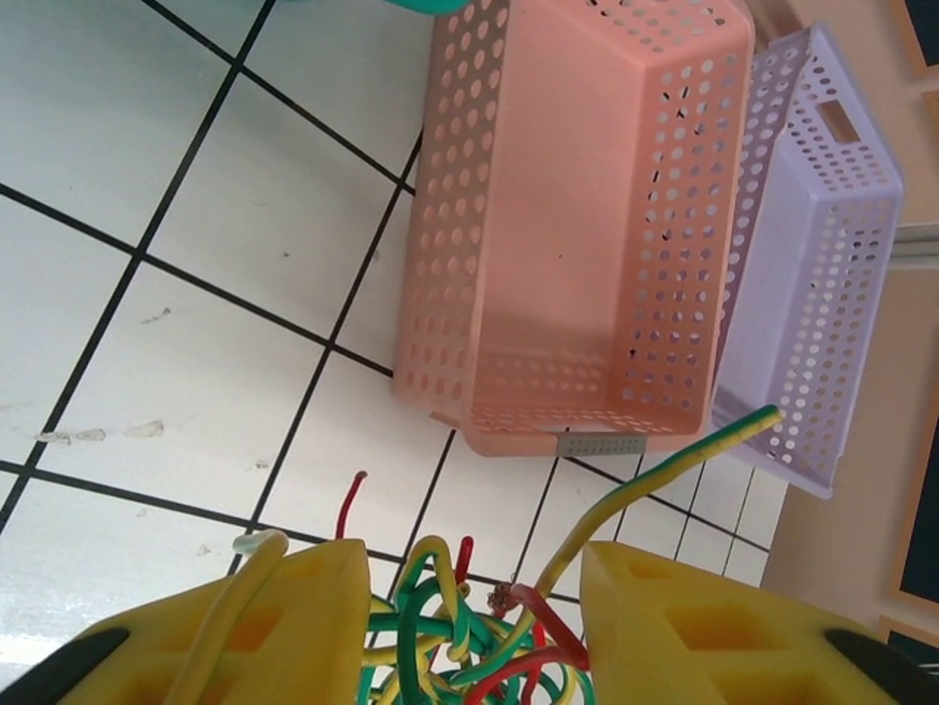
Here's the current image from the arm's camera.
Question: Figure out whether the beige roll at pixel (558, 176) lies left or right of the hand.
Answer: No beige roll in this image.

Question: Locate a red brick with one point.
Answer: Not found.

Question: the depth at the pink perforated plastic basket at pixel (572, 221)?
Answer: About 0.411 m.

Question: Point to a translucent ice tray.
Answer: Not in view.

